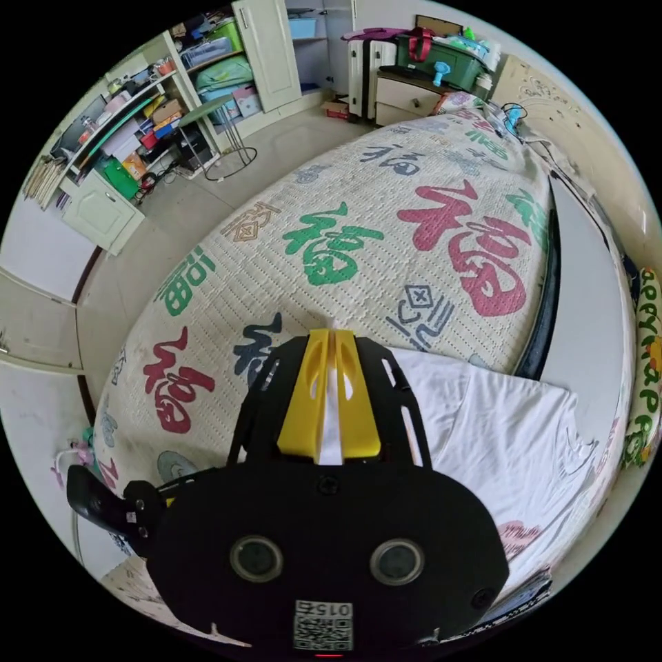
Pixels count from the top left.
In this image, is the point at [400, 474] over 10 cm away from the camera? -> No.
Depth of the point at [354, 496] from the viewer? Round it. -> 4 cm.
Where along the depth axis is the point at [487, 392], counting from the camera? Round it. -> 13 cm.
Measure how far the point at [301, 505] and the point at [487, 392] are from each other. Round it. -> 18 cm.
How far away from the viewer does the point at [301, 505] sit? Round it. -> 4 cm.
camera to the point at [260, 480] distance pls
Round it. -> 4 cm.
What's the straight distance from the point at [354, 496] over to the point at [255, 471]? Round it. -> 3 cm.
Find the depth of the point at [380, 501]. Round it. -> 4 cm.
